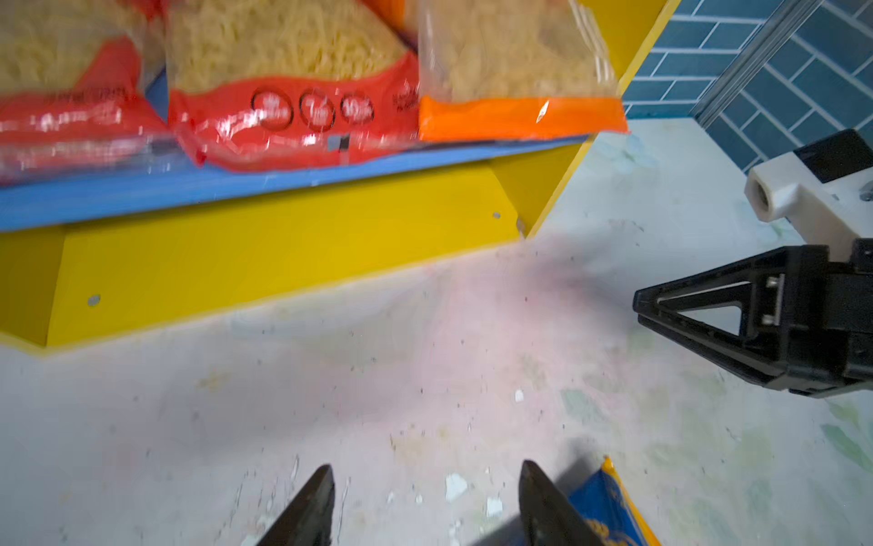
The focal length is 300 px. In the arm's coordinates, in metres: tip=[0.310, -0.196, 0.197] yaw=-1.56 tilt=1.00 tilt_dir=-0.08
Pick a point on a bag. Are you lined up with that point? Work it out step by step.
Bag: pixel (516, 69)
Where the gripper would land if lowered vertically: (388, 485)
Offset right in the picture ≈ 0.068 m
Offset up in the picture ≈ 0.236 m
Picture right, in the arm's axes = (cos(yaw), sin(yaw)) = (cos(-1.56), sin(-1.56)) = (0.011, -1.000)
Picture up, in the arm's axes = (-sin(yaw), cos(yaw)) = (1.000, 0.011)
Move = offset right × picture right + offset up × picture up = 0.068 × (0.011, -1.000) + 0.236 × (1.000, 0.011) = (0.237, -0.065) m
Target = tip + move = (0.310, -0.196) + (0.237, -0.065) = (0.547, -0.261) m
Distance to move = √(0.237² + (-0.065)²) = 0.246 m
Lined up (within 0.02 m)? 0.246 ≥ 0.02, so no
